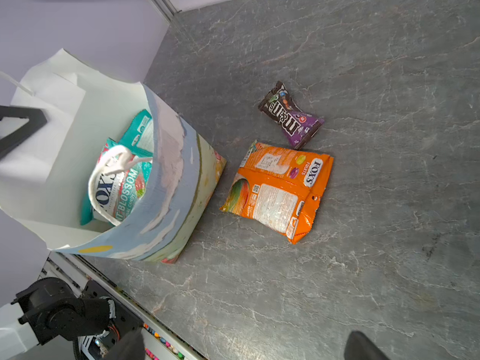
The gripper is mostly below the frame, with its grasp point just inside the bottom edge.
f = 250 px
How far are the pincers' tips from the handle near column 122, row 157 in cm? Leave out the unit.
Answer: 31.5
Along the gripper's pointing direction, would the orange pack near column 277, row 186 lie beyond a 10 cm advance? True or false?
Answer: true
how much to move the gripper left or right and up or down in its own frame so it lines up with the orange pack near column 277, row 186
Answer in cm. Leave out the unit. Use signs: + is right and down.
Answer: (+5.1, +6.3)
